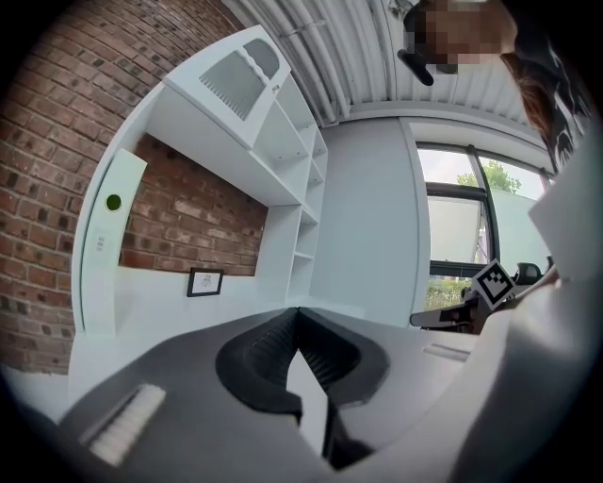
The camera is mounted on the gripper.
the surface at x=189, y=206 depth (from camera): 50.6 cm
the surface at x=345, y=148 depth (from camera): 141.0 cm
distance between the surface at x=345, y=148 and the surface at x=300, y=240: 122.8 cm
distance the surface at x=189, y=206 to the surface at x=191, y=251: 19.4 cm
estimated depth of the surface at x=300, y=240: 101.4 cm
nearer to lens (the surface at x=191, y=251 / the surface at x=406, y=178): The surface at x=191, y=251
distance camera to the surface at x=268, y=241: 78.9 cm
